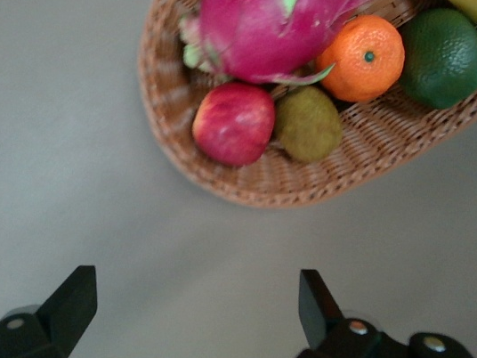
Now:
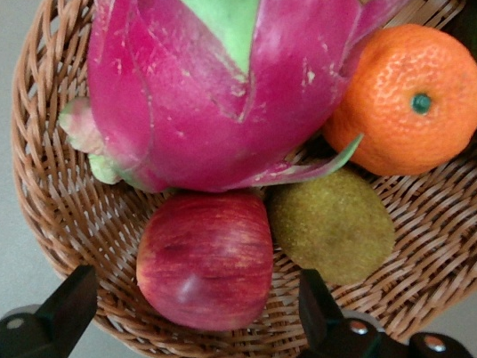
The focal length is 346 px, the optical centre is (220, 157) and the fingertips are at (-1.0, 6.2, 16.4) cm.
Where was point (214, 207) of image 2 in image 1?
[249, 91]
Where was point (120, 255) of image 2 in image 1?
[182, 114]
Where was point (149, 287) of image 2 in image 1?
[203, 126]
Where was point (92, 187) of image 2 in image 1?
[176, 70]
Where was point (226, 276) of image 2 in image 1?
[248, 125]
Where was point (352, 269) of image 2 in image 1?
[314, 149]
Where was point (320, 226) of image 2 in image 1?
[302, 119]
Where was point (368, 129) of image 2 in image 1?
[340, 65]
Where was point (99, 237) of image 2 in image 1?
[175, 101]
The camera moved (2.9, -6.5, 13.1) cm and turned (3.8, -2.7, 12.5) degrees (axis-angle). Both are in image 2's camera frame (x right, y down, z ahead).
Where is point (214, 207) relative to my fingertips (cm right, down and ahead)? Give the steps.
In image 1: (249, 91)
Lens distortion: small
With the camera's turn undone = (249, 91) rotated by (-3.8, 2.7, -12.5) degrees = (253, 108)
Disparity in y = 108 - 207 = -99 px
Pixels from centre = 108 - 157 = -49 px
Depth = (focal length × move down - pixels from centre × move ahead) / disparity = (346 × (-6.5) - (-49) × 13.1) / (-99) = (-2249 - (-641.9)) / (-99) = -1607.1 / (-99) = 16.2 cm
Right of the camera = (x - centre x) × depth / focal length = (214 - 220) × 16.2 / 346 = -0.3 cm
Down from the camera = (y - centre y) × depth / focal length = (207 - 157) × 16.2 / 346 = 2.3 cm
From the fingertips = (right, down, depth) - fingertips = (-0.3, 2.3, 16.2) - (-1.0, 6.2, 16.4) = (0.7, -3.9, -0.2) cm
Between the fingers? no
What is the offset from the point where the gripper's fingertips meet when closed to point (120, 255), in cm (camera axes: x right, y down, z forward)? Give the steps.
In image 1: (182, 114)
Lens distortion: small
With the camera's turn undone = (182, 114) rotated by (-3.8, 2.7, -12.5) degrees = (193, 144)
Disparity in y = 144 - 255 = -111 px
Pixels from centre = 144 - 157 = -13 px
Depth = (focal length × move down - pixels from centre × move ahead) / disparity = (346 × (-6.5) - (-13) × 13.1) / (-111) = (-2249 - (-170.3)) / (-111) = -2078.7 / (-111) = 18.7 cm
Right of the camera = (x - centre x) × depth / focal length = (120 - 220) × 18.7 / 346 = -5.4 cm
Down from the camera = (y - centre y) × depth / focal length = (255 - 157) × 18.7 / 346 = 5.3 cm
From the fingertips = (right, down, depth) - fingertips = (-5.4, 5.3, 18.7) - (-1.0, 6.2, 16.4) = (-4.4, -0.9, 2.3) cm
Between the fingers? no
